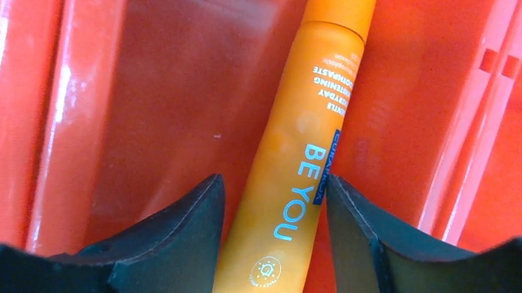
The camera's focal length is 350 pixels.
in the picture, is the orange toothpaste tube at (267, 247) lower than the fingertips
Yes.

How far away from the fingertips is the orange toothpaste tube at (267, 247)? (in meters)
I'd put it at 0.027 m.

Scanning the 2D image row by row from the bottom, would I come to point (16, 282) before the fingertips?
Yes.

